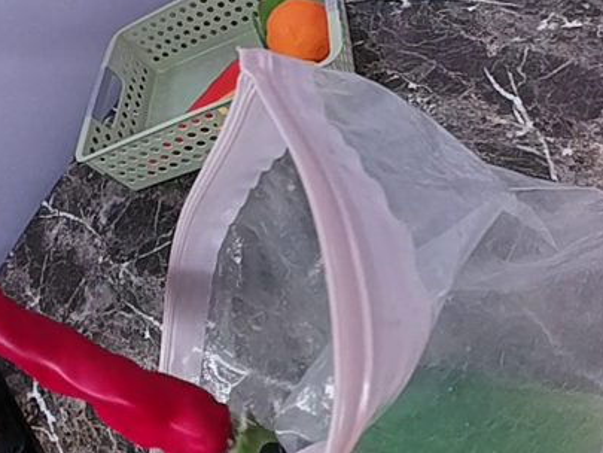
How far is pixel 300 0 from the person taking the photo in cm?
46.0

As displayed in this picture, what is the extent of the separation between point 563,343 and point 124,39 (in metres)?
0.578

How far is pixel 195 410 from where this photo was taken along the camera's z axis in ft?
0.412

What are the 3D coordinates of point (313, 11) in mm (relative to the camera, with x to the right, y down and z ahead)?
(12, -203, 454)

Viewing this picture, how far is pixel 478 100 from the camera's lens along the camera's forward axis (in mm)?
407

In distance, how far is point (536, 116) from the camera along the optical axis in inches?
14.79

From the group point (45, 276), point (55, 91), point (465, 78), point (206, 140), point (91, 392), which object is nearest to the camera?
point (91, 392)

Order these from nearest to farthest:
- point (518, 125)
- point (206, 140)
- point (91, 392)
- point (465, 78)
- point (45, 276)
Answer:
point (91, 392), point (518, 125), point (465, 78), point (206, 140), point (45, 276)

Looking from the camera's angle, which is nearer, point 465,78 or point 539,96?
point 539,96

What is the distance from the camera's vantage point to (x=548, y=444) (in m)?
0.255

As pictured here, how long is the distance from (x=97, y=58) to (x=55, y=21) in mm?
87

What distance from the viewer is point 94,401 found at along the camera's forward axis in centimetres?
12.3

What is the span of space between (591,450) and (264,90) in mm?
277

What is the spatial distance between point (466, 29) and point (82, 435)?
53.4cm

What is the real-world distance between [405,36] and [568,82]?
0.172m

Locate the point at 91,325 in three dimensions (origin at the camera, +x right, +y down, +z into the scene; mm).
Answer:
(-214, 103, 488)

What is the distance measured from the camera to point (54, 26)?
1.958 ft

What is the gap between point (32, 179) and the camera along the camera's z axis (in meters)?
0.657

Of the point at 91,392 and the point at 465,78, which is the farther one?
the point at 465,78

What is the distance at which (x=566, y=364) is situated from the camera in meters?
0.275

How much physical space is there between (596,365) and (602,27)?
0.985ft

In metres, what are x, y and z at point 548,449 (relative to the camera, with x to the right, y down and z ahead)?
(0.143, 0.130, 0.254)

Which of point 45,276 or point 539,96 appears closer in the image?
point 539,96
